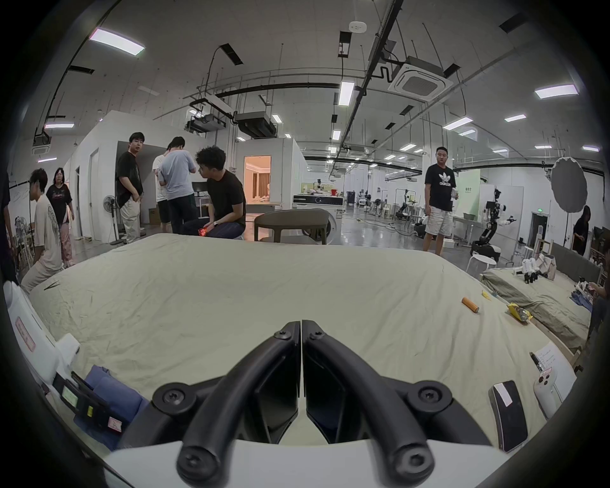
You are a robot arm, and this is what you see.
Input: Quick one: the spot at (321, 105) or the spot at (222, 276), which is farther out from the camera?
Output: spot at (321, 105)
Input: What's the depth of the spot at (228, 342) in this frame in inches? Leave out the unit.
Output: 12.3
Input: Depth-wise, the spot at (430, 342) or the spot at (227, 201): which comes first?
Output: spot at (430, 342)
Input: distance from camera to the spot at (317, 147) in inches? Leave out the unit.
Output: 295.7
Input: Say the depth of the spot at (316, 268). (Unit: inches) Leave out the unit.
Output: 27.5
